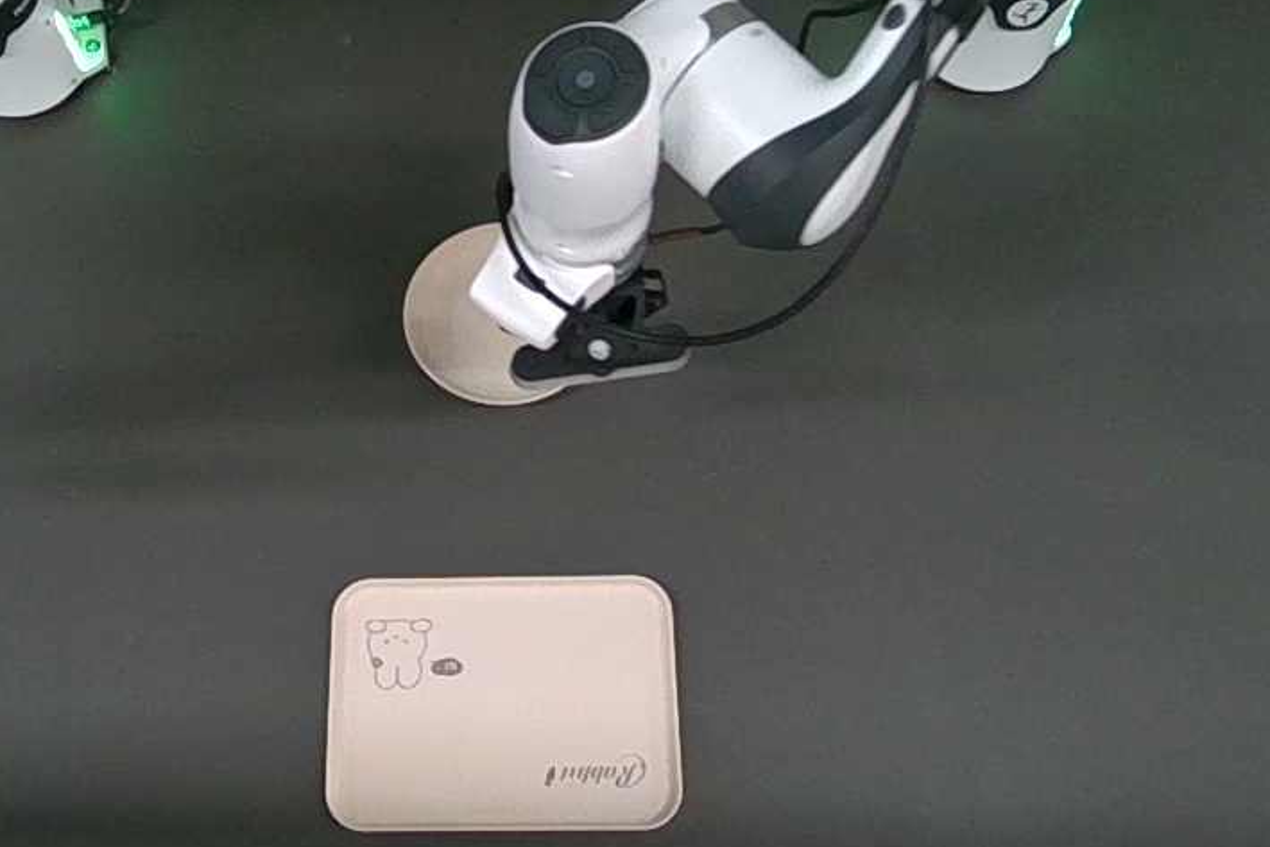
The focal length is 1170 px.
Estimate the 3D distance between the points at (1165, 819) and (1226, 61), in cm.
78.7
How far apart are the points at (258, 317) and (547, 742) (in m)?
0.501
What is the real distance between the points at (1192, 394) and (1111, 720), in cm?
32.6
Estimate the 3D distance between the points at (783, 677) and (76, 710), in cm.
62.7
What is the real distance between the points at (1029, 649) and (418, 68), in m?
0.832
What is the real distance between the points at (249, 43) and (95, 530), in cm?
56.7
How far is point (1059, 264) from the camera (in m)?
1.150
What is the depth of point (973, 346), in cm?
112.7
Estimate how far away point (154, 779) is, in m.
1.017
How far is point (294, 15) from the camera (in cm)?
128.9
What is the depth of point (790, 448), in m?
1.094
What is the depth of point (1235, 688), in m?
1.002
